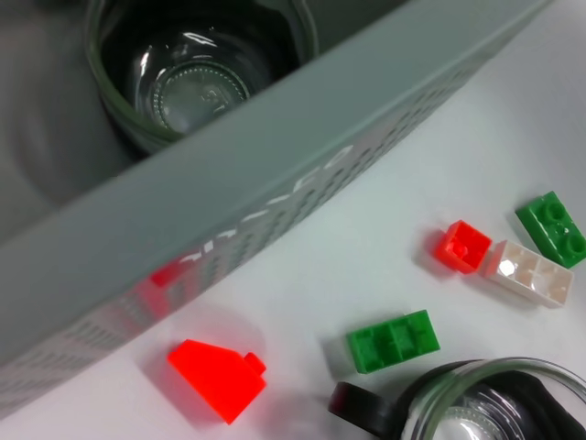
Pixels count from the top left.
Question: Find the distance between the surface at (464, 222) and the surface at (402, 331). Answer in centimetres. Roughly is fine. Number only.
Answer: 5

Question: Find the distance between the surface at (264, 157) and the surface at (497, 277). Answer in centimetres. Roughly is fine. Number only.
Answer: 19

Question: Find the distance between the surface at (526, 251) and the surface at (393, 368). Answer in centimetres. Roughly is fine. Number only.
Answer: 7

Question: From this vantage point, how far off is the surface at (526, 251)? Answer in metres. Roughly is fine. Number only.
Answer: 0.23

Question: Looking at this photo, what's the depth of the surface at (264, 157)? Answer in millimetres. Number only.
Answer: 63

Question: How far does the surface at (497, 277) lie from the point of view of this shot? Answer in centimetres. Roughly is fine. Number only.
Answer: 23

